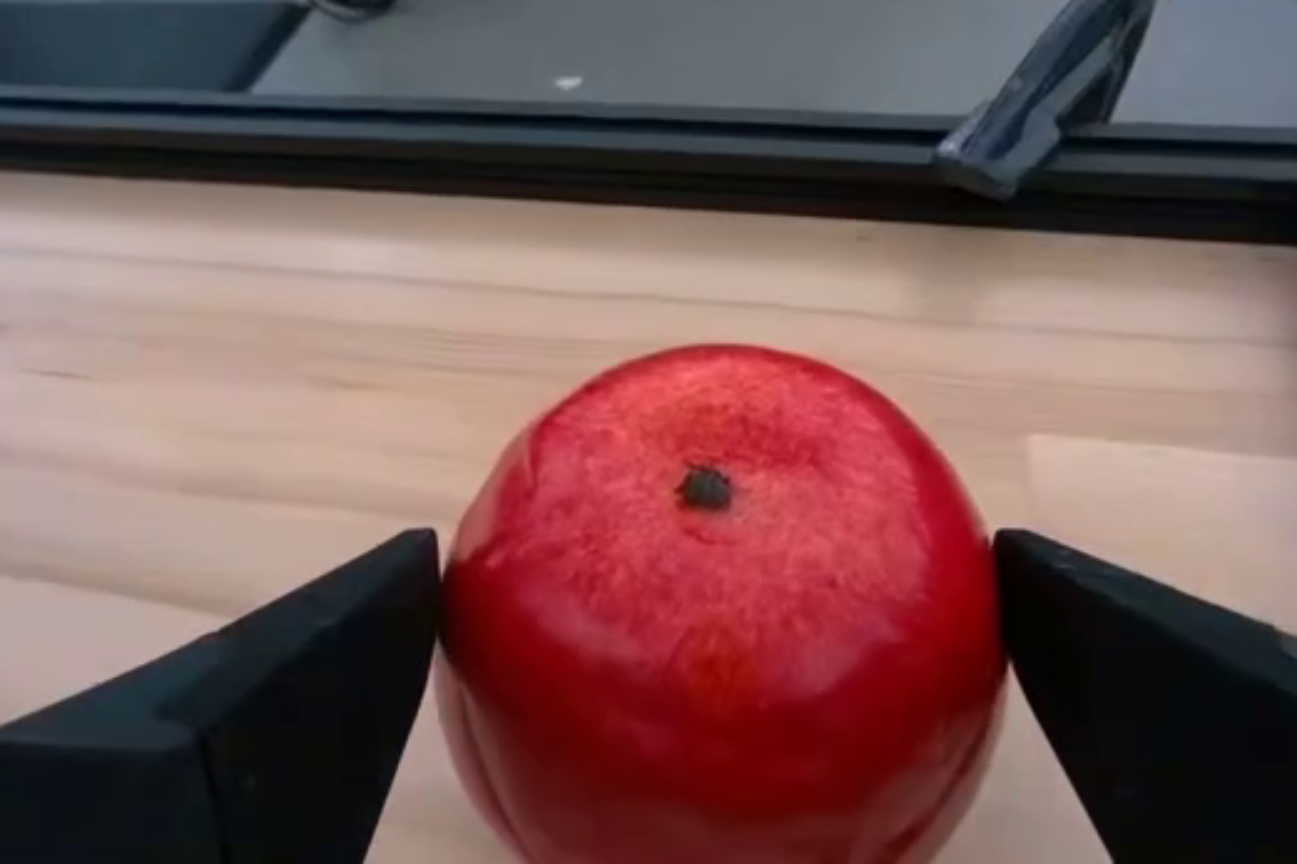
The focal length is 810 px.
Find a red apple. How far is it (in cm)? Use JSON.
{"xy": [720, 673], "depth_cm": 8.2}
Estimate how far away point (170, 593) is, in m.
0.173
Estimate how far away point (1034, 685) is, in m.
0.097
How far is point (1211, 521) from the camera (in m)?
0.161
